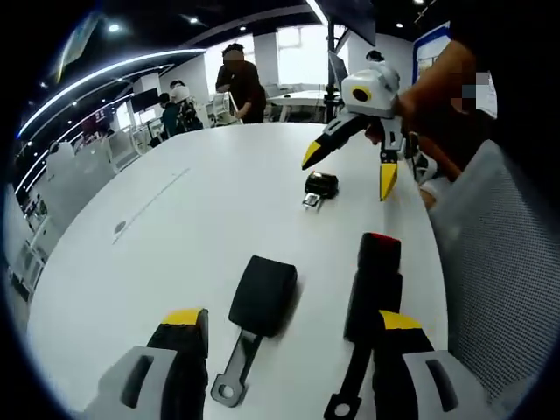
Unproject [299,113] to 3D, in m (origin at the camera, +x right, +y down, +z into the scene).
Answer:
(0.150, -1.392, 2.069)

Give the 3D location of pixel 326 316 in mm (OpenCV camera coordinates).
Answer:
(39, 94, 166)

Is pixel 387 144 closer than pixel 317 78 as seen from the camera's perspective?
Yes

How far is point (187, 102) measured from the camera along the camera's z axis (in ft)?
6.920

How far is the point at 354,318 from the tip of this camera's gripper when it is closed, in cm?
6.5

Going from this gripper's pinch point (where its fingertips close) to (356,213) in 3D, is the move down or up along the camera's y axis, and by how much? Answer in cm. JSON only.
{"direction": "up", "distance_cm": 7.1}

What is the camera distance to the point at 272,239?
24.5 centimetres

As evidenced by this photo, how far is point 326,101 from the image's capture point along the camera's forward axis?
2.621ft

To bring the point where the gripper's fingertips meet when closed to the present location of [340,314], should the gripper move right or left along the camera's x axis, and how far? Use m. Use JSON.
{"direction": "right", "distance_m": 0.050}

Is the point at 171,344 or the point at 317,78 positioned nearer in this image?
the point at 171,344

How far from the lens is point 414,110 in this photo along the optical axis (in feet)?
0.652

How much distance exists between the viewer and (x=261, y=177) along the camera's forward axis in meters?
0.365

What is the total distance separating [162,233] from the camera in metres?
0.270

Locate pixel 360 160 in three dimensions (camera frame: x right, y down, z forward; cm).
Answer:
(17.2, -14.7, 40.1)

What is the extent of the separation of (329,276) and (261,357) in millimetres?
115

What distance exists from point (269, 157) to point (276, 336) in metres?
0.393

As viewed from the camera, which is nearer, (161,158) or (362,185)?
(362,185)

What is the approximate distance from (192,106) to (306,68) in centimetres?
239.9

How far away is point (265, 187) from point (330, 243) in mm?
167

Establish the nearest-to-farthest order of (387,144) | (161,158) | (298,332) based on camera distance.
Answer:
(298,332) < (387,144) < (161,158)

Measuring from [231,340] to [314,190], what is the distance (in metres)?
0.244

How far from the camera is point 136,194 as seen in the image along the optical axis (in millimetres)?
391

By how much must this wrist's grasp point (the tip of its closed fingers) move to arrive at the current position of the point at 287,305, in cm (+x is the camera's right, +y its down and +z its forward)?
(-0.4, 2.6, 5.8)

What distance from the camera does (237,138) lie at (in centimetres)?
58.5

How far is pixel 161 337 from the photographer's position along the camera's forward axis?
6.3 cm

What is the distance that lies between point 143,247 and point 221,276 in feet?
0.583

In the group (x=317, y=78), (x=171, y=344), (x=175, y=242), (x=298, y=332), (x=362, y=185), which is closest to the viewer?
(x=171, y=344)
